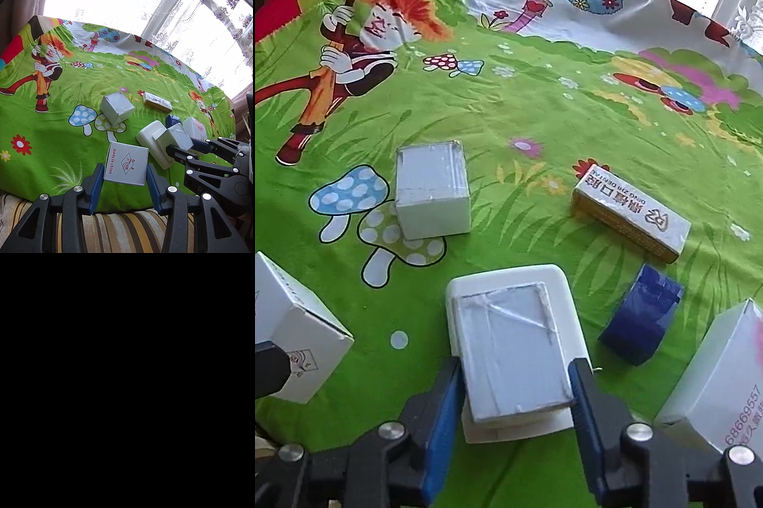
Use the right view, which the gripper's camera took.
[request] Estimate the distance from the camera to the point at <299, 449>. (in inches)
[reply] 2.5 inches
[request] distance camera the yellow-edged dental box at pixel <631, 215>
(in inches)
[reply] 8.2 inches
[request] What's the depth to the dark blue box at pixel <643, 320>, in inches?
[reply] 6.5 inches
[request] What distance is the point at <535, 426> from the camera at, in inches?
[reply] 5.1 inches
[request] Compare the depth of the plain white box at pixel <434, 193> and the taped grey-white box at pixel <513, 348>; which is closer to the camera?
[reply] The taped grey-white box
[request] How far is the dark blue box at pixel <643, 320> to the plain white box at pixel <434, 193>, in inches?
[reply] 4.9 inches
